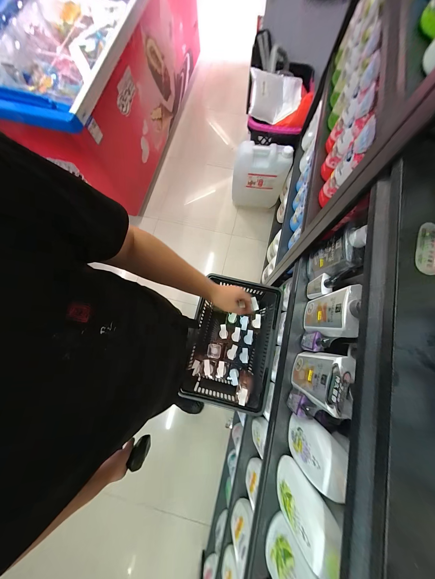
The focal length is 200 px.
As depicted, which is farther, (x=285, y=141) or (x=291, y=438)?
(x=285, y=141)

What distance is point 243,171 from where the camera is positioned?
133.7 centimetres

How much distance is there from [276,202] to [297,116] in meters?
0.49

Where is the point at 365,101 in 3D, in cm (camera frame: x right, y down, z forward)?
(35.9, -45.8, 49.2)

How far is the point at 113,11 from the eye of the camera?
1386mm

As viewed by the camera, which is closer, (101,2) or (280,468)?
(280,468)

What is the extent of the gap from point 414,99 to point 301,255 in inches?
14.87

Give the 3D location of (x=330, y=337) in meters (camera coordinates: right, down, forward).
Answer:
(0.253, 0.109, 0.452)

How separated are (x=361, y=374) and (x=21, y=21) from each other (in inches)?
118.21

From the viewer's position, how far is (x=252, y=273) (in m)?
1.60

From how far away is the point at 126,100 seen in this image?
4.134 ft

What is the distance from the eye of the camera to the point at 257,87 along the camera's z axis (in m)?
1.15

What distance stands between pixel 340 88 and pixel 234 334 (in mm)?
951

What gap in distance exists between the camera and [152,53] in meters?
1.36

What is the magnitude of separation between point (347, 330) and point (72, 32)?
2.54 m

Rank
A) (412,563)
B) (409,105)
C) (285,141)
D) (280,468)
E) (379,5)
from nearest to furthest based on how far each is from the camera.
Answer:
(412,563), (409,105), (280,468), (379,5), (285,141)

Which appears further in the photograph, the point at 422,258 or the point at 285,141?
the point at 285,141

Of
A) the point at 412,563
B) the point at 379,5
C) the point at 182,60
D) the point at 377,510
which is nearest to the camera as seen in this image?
the point at 377,510

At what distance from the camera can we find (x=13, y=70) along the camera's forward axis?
48.43 inches

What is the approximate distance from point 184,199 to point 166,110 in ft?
2.25

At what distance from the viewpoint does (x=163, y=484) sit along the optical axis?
1.39 meters

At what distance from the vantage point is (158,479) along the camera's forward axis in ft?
4.63

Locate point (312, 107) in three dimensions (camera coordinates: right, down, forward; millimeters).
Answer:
(496, -952, 1054)
